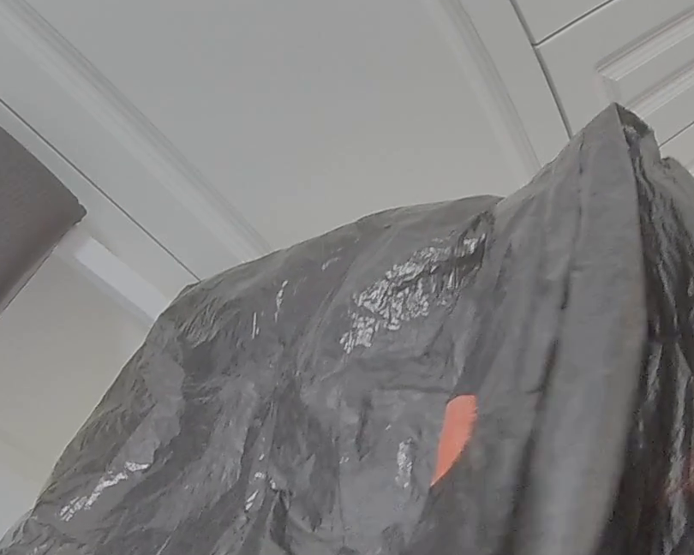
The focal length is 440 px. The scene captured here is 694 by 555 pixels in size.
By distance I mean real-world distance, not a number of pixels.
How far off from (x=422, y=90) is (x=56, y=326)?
428 mm

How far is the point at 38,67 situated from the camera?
319mm

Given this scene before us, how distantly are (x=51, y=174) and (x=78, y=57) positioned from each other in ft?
0.325

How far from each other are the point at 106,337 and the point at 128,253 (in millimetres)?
97

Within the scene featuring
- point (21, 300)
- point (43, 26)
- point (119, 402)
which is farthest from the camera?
point (21, 300)

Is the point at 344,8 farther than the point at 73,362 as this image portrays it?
No

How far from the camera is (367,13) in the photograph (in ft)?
1.214

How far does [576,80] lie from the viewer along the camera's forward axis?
0.433 meters

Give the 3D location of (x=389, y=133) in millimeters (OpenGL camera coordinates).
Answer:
(39, 136, -421)

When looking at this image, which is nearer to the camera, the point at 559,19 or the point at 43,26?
the point at 43,26

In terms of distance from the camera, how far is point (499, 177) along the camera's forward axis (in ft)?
1.530

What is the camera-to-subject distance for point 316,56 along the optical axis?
37.7 cm

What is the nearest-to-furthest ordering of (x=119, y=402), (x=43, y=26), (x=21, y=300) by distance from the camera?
1. (x=119, y=402)
2. (x=43, y=26)
3. (x=21, y=300)

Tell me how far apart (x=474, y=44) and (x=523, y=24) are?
0.057m

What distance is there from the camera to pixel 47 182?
0.327 meters

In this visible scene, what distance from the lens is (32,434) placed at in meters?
0.457

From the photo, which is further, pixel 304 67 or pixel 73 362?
pixel 73 362

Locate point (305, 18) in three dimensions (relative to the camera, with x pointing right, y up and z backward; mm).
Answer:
(-32, 219, -361)

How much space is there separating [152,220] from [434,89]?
285 millimetres

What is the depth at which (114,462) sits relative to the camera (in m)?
0.231

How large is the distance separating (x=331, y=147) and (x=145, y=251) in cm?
19.9

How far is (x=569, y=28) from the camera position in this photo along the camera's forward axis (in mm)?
408

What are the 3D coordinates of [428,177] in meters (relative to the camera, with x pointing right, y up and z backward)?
(0.081, 0.101, -0.449)
